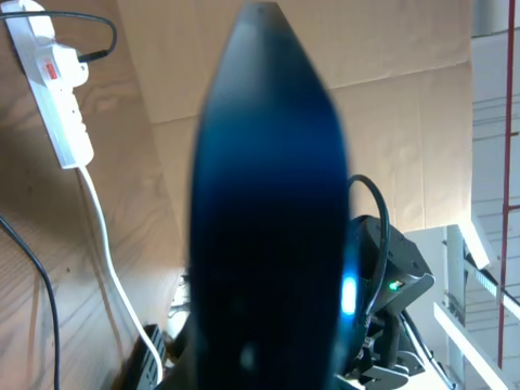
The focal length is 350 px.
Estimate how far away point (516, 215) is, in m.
3.16
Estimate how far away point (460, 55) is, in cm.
78.3
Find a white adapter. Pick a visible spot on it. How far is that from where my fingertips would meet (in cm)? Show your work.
Where the fingertips would meet: pixel (246, 319), depth ≈ 9.5 cm
White adapter: pixel (54, 69), depth ≈ 41.4 cm
Ahead = object depth - fingertip depth = 41.4 - 9.5 = 31.9 cm
Right of the fingertips ≈ -23.1 cm
Down from the fingertips ≈ -18.2 cm
Distance = sqrt(ahead^2 + right^2 + down^2) = sqrt(31.9^2 + (-23.1)^2 + (-18.2)^2) = 43.4 cm
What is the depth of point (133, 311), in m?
0.59
